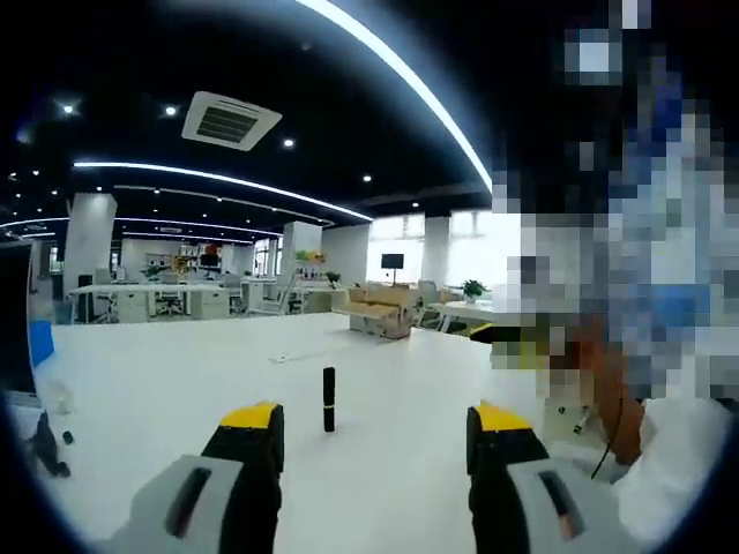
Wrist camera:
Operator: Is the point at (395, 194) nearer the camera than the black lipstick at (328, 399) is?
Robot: No.
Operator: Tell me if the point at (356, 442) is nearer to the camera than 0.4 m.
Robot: Yes.
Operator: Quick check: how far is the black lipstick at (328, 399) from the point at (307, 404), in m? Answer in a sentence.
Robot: The black lipstick at (328, 399) and the point at (307, 404) sit about 0.105 m from each other.
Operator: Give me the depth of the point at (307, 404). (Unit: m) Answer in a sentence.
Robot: Relative to the camera, the point at (307, 404) sits at a depth of 0.378 m.
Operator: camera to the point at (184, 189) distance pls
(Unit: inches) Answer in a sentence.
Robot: From the viewpoint of this photo, the point at (184, 189) is 138.2 in away.
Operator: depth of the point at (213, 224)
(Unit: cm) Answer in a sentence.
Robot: The point at (213, 224) appears at a camera distance of 537.7 cm.
